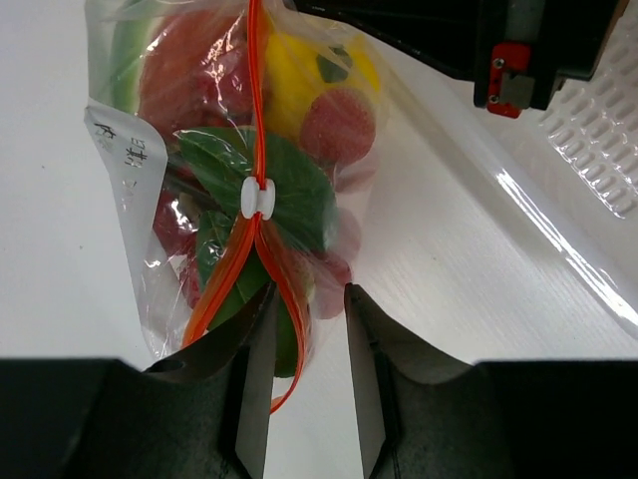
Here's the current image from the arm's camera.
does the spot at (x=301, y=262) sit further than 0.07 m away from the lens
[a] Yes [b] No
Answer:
a
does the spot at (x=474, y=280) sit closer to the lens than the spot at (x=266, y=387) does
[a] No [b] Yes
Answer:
a
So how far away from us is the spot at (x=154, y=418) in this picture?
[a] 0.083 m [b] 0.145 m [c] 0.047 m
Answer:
c
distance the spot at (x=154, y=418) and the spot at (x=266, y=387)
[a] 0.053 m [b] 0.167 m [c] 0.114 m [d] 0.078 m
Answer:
d
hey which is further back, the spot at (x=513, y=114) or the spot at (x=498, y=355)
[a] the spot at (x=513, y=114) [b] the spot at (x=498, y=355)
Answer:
b
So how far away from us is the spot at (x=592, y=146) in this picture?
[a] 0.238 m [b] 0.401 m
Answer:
a
